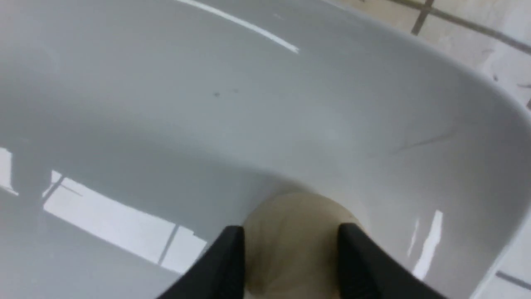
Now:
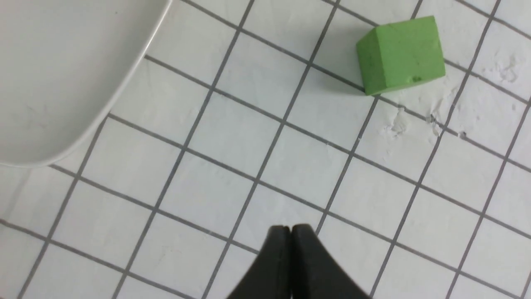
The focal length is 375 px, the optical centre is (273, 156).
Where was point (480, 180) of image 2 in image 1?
out of view
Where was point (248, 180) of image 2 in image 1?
out of view
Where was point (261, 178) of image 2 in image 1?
out of view
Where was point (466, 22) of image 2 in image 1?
out of view
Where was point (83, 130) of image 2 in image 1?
out of view
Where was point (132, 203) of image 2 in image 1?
out of view
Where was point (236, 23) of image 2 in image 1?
out of view
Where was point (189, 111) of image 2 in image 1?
out of view
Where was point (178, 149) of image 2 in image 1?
out of view
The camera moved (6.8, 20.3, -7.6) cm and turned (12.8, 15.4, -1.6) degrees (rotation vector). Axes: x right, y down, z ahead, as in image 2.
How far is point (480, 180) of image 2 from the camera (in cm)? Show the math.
In image 1: out of view, so can't triangulate
Estimated depth ~ 25.0 cm
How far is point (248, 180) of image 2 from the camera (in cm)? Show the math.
In image 1: out of view, so can't triangulate
Estimated depth ~ 23.4 cm
